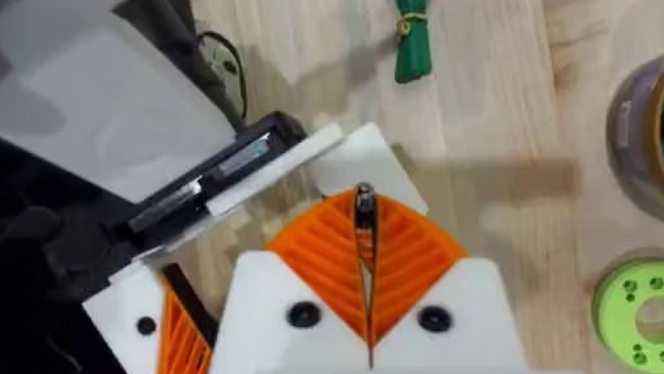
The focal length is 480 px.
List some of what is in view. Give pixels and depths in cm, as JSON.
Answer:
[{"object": "dark-green vegetable", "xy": [409, 18], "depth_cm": 36.9}, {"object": "bucket", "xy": [641, 122], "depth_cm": 29.2}, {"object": "bright green disc", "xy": [658, 315], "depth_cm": 36.5}]

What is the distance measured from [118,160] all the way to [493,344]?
157 mm

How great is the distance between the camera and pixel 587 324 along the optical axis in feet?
1.237

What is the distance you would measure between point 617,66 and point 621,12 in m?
0.041

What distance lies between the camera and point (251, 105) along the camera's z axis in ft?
1.376

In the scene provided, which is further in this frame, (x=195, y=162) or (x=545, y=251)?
(x=545, y=251)

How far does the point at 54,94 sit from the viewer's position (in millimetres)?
164

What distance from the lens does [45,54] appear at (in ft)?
0.503

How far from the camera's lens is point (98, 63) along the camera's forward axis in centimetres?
16.4

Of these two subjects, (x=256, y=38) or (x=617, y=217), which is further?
(x=256, y=38)

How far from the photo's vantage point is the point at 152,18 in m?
0.236

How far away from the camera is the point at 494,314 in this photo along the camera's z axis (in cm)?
12.9

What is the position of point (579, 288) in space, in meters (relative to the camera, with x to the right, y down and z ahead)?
(0.201, 0.082, 0.377)

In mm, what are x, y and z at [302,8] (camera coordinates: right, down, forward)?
(-24, -150, 406)

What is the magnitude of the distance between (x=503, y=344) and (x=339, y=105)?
30.9 centimetres

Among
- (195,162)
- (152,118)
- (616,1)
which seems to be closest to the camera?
(152,118)

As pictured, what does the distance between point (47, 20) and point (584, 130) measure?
36.1cm

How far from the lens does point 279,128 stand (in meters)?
0.218
